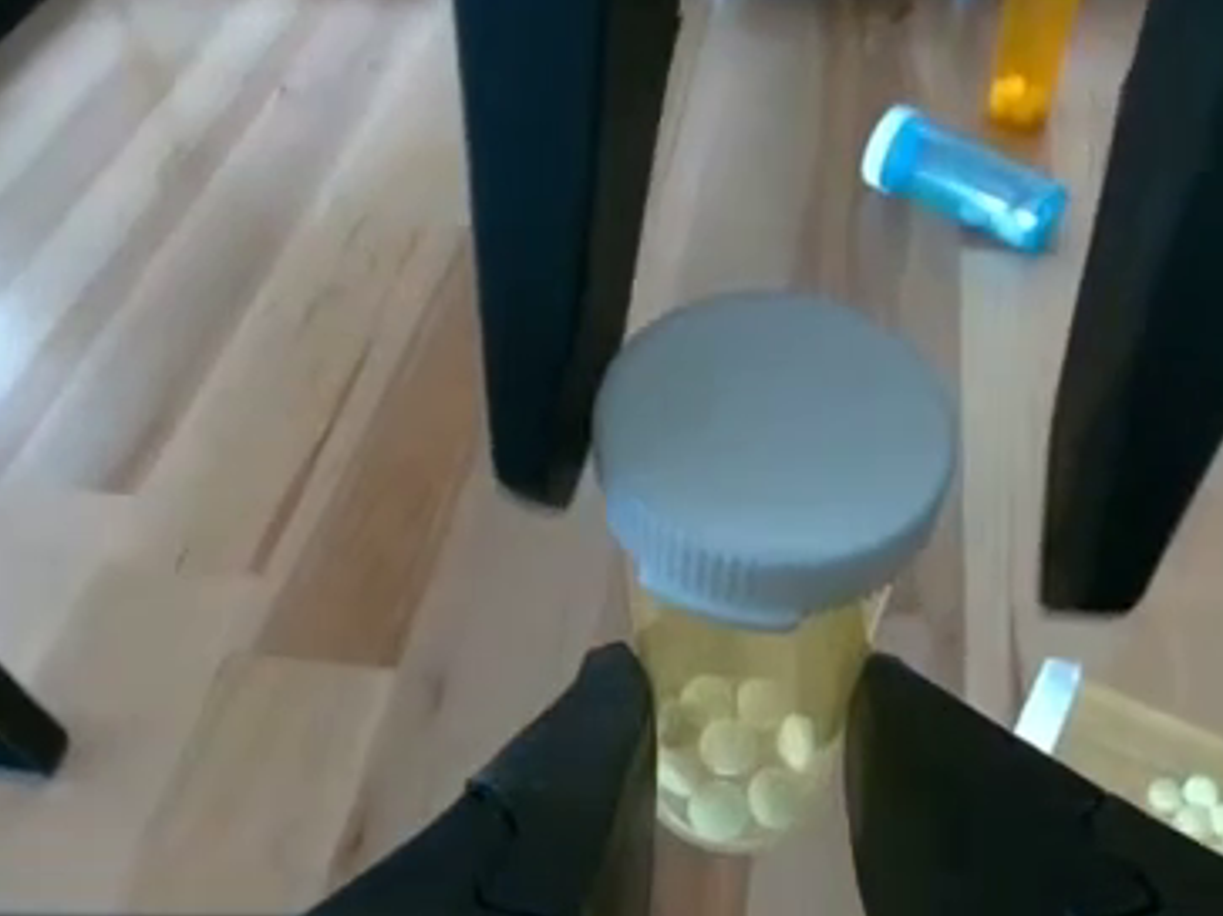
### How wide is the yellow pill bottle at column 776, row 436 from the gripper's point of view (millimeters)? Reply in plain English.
For the yellow pill bottle at column 776, row 436, the width is 23 millimeters.

